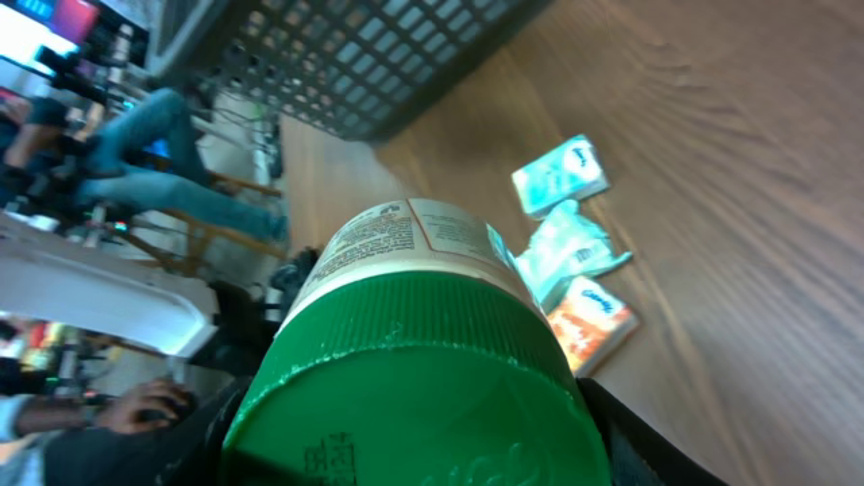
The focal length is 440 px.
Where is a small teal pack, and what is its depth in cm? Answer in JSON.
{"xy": [562, 176], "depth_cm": 39.2}
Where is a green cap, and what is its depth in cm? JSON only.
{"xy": [412, 392], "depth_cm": 6.8}
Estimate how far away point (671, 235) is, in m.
0.347
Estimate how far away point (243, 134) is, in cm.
264.9
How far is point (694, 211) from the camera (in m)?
0.342
